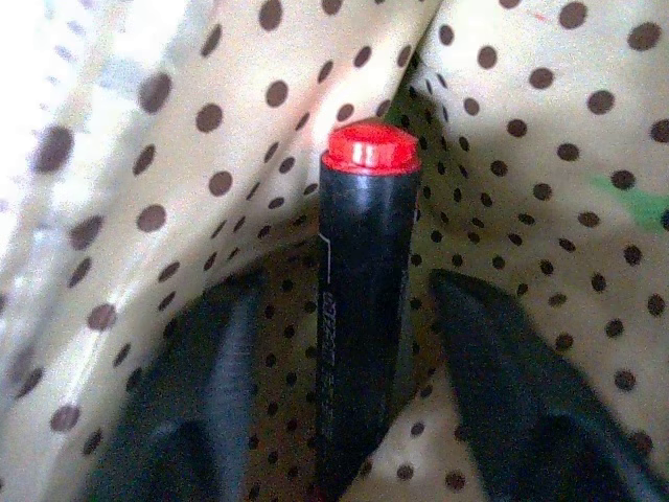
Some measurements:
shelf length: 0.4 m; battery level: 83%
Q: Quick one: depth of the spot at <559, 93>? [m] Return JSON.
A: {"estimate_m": 0.084}
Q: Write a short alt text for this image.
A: A black gripper around a dark, red-tipped cylinder on polka-dot fabric.
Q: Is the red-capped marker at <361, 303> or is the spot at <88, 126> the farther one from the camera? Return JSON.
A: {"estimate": "red-capped marker at <361, 303>"}
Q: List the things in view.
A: Red-tipped black cylinder, gripper fingers, polka-dot fabric
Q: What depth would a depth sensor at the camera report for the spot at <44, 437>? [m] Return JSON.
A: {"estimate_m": 0.063}
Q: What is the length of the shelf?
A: The shelf is 0.4 m long.
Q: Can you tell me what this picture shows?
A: A dark, pen-like cylinder with a red end stands between two black gripper fingers, against cream fabric with brown polka dots.
